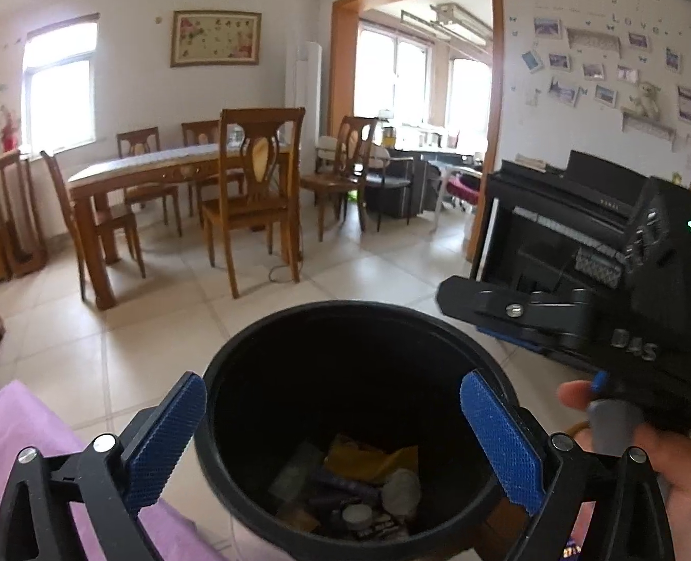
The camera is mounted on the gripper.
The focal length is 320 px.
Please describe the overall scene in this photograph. A gripper with blue pads is positioned over a round black bin containing a few discarded items, and part of a hand is visible at the right. Behind it is a bright room with a tiled floor, a wooden dining table with matching chairs, and a black piano against a wall decorated with photographs. An opening with a wooden frame leads to a further area with large windows.
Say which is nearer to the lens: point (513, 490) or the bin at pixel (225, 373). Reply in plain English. That would be point (513, 490).
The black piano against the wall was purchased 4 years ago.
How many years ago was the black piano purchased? 4 years ago
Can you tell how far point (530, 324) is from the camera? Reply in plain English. 103 mm, roughly.
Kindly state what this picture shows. The picture shows a gripper above a black bin with some rubbish inside, in a home with a wooden dining set and a black piano.
